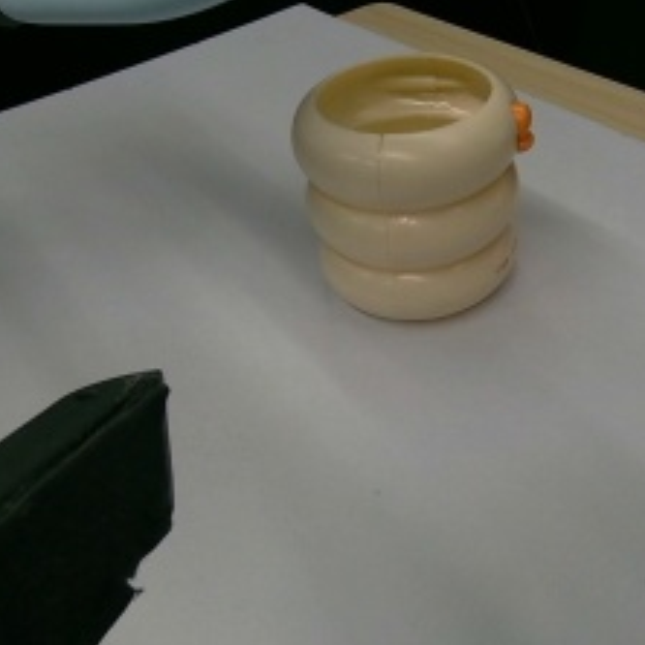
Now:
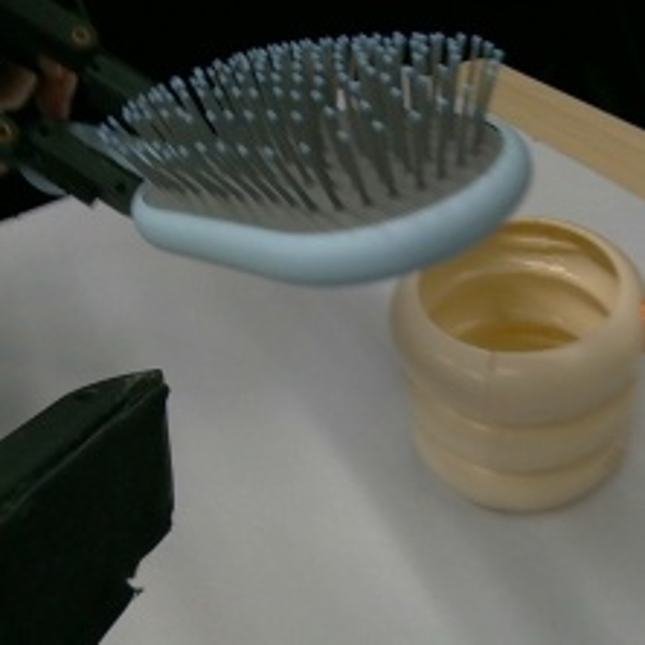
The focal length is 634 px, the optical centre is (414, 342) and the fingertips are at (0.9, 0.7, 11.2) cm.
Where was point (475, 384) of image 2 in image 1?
[368, 170]
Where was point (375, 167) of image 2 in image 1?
out of view
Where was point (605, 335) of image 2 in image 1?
[480, 119]
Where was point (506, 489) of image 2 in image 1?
[404, 292]
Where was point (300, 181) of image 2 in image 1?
out of view
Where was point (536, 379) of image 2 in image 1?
[420, 159]
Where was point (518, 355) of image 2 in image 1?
[403, 136]
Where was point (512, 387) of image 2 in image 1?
[399, 168]
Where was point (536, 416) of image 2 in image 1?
[423, 198]
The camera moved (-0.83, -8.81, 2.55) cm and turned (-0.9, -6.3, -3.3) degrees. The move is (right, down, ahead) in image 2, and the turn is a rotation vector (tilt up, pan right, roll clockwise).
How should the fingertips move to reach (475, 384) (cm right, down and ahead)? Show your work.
In image 1: (368, 170)
Lens distortion: small
Corrected for the turn = (368, 170) rotated by (0.9, 6.3, 3.3) degrees = (448, 159)
Shift in y = 159 - 384 = -225 px
Pixels from centre = 159 - 342 = -183 px
Depth = (focal length * move down - pixels from centre * move ahead) / shift = (634 * (-8.81) - (-183) * 2.55) / (-225) = (-5585.54 - (-466.65)) / (-225) = -5118.89 / (-225) = 22.8 cm
Right of the camera = (x - centre x) * depth / focal length = (475 - 414) * 22.8 / 634 = 2.2 cm
Down from the camera = (y - centre y) * depth / focal length = (384 - 342) * 22.8 / 634 = 1.5 cm
From the fingertips = (right, down, depth) - fingertips = (2.2, 1.5, 22.8) - (0.9, 0.7, 11.2) = (1.3, 0.8, 11.6) cm
Would closing now pinch that exact spot? no
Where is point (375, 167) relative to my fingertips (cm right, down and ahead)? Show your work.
In image 1: out of view, so can't triangulate
Estimated depth: about 14.3 cm
Right of the camera = (x - centre x) * depth / focal length = (375 - 414) * 14.3 / 634 = -0.9 cm
Down from the camera = (y - centre y) * depth / focal length = (167 - 342) * 14.3 / 634 = -3.9 cm
From the fingertips = (right, down, depth) - fingertips = (-0.9, -3.9, 14.3) - (0.9, 0.7, 11.2) = (-1.8, -4.6, 3.1) cm
Would closing now pinch that exact spot? no
